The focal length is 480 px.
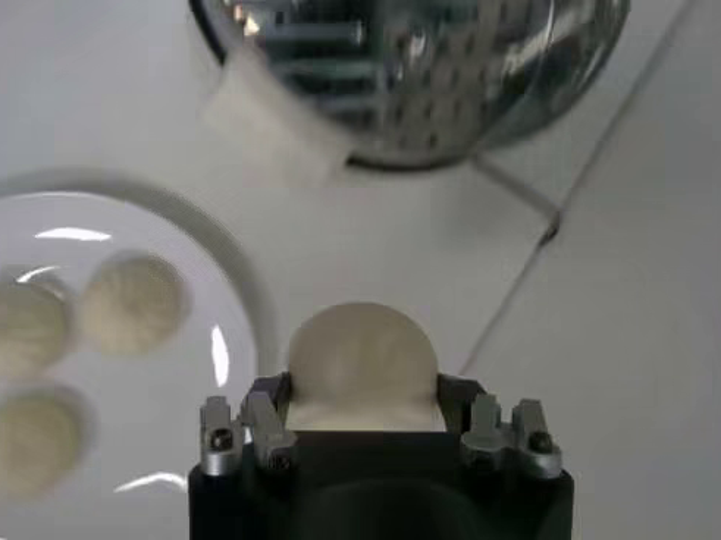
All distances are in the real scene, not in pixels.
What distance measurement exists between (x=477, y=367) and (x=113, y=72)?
49.6cm

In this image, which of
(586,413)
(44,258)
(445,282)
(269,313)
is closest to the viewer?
(44,258)

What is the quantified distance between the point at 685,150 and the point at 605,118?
4.77 inches

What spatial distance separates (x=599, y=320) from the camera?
0.643 meters

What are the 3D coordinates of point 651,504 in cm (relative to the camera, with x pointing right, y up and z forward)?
(41.4, -33.4, 69.6)

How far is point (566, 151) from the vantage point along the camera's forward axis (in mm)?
611

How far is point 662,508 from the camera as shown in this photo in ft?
2.307

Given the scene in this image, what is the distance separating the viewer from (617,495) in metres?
0.675

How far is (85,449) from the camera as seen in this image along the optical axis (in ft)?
1.461

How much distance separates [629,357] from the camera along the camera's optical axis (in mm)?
664

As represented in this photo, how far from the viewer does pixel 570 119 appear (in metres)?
0.608

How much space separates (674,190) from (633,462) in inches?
14.96

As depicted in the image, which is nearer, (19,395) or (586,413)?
(19,395)

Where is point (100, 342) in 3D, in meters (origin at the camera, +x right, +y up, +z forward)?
(-0.245, -0.068, 0.441)

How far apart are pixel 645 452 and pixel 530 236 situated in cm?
36.2

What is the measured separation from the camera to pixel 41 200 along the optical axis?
1.328ft

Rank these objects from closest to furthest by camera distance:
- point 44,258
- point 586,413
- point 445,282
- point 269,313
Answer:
point 44,258 < point 269,313 < point 445,282 < point 586,413

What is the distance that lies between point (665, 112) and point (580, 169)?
141mm

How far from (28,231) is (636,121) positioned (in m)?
0.700

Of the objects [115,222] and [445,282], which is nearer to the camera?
[115,222]

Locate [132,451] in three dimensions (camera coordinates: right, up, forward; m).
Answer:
(-0.222, -0.177, 0.456)

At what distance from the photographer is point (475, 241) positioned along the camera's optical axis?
57.6 cm

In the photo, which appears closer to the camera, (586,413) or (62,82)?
(62,82)
